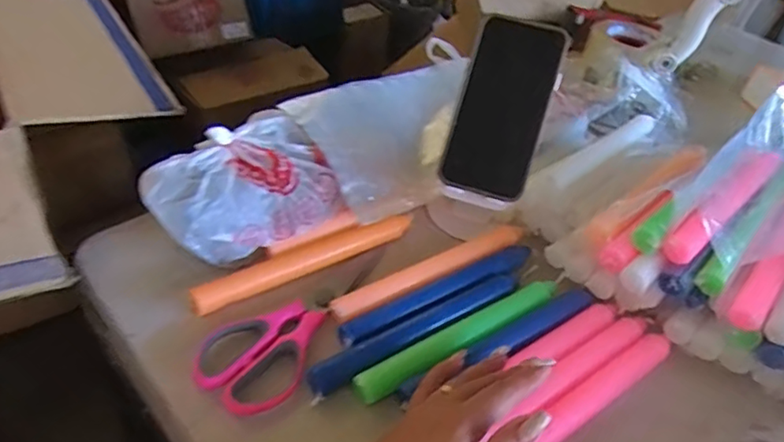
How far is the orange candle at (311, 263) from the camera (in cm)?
51.6
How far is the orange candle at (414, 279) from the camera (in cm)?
52.3
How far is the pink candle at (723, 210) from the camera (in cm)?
51.5
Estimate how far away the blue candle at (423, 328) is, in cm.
47.2
